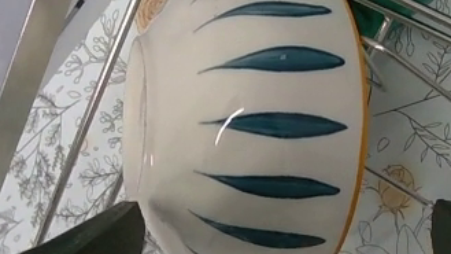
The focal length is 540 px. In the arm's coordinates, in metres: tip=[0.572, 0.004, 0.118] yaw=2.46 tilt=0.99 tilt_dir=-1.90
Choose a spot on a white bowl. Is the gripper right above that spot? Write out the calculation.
White bowl: at (246, 99)
Going straight down, the gripper lands at: (286, 215)
Offset right in the image ≈ 0.000 m
Offset up in the image ≈ 0.031 m
Image right, in the arm's axes = (cos(yaw), sin(yaw)) = (cos(2.46), sin(2.46)) = (-0.777, 0.630)
Image up, in the arm's axes = (-sin(yaw), cos(yaw)) = (-0.630, -0.777)
Move = offset right · image right + offset up · image up = 0.000 · (-0.777, 0.630) + 0.031 · (-0.630, -0.777) = (-0.020, -0.024) m
Target = tip + move = (0.572, 0.004) + (-0.020, -0.024) = (0.552, -0.020) m
Distance to move = √((-0.020)² + (-0.024)²) = 0.031 m
Lined up (within 0.02 m)? 0.031 ≥ 0.02, so no
